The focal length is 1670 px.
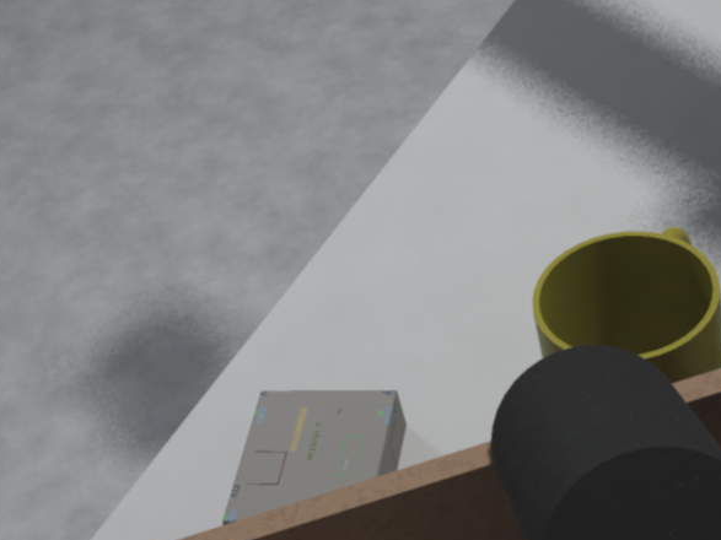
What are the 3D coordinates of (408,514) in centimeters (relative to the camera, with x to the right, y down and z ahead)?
(2.0, 10.0, 68.3)

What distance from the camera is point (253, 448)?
83.5cm

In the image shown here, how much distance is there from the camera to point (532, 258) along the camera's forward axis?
0.935 m

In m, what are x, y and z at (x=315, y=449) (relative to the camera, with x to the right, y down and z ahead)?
(-0.022, 0.089, 0.826)

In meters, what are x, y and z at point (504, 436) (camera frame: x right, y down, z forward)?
(0.056, 0.064, 0.650)

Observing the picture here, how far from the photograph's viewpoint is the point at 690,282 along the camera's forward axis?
773 millimetres

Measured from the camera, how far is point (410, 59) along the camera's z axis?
8.335 feet

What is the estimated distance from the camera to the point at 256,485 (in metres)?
0.817

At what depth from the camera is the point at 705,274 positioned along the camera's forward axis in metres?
0.753

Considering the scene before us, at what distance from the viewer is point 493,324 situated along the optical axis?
90.3 cm

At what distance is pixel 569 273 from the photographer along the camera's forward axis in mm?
779

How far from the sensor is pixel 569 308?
792 millimetres
